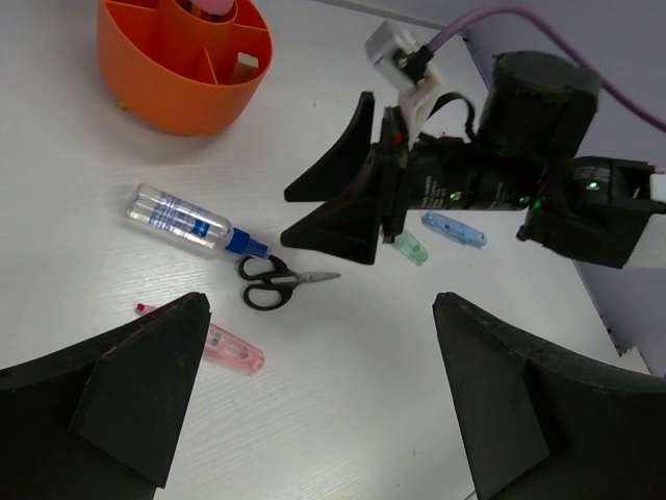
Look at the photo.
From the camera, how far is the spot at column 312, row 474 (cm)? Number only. 36.2
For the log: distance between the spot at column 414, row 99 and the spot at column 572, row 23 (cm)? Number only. 66.5
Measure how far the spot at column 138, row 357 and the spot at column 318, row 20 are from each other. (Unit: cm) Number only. 62.9
